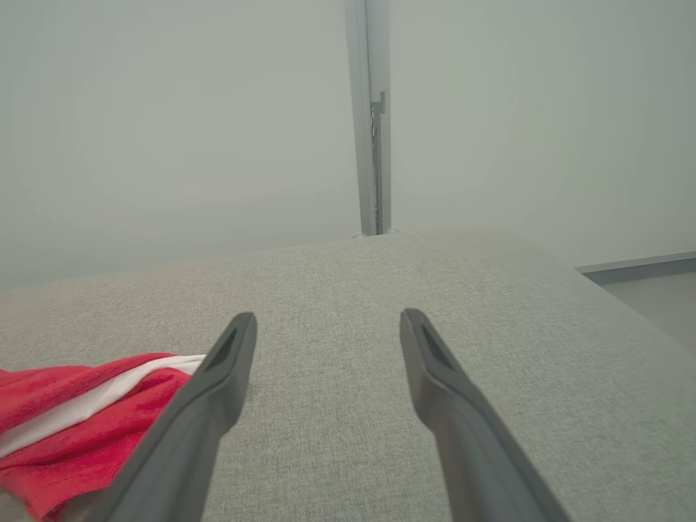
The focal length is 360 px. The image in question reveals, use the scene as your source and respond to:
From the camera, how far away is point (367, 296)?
1.070ft

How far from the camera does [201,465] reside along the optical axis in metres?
0.06

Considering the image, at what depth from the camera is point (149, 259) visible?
741 millimetres

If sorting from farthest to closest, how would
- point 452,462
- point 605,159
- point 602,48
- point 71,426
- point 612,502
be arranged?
point 605,159 > point 602,48 > point 71,426 > point 612,502 > point 452,462

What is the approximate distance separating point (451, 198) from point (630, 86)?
1.280ft

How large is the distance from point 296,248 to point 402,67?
0.41 m

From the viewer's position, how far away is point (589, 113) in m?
0.74

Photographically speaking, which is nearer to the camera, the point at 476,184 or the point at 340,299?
the point at 340,299

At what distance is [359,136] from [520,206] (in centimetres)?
39.3

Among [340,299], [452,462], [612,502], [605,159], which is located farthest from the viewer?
[605,159]

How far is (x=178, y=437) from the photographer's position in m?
0.06

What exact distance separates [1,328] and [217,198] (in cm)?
44.2

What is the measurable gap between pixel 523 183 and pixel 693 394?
0.64 metres

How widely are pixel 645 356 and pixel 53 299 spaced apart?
1.787 ft

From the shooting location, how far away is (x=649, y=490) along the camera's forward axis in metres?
0.17

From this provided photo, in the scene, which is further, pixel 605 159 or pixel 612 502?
pixel 605 159

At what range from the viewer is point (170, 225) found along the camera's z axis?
28.25 inches

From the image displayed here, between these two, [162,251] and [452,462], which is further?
[162,251]

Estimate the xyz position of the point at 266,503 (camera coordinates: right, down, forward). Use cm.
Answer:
(-4.1, 12.3, 16.8)

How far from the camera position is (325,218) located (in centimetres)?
76.1

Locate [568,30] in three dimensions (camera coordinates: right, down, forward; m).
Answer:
(0.386, -0.405, 0.670)

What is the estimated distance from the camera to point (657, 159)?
81.3 centimetres

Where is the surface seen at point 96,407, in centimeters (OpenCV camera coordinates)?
(-15.3, 8.8, 19.8)
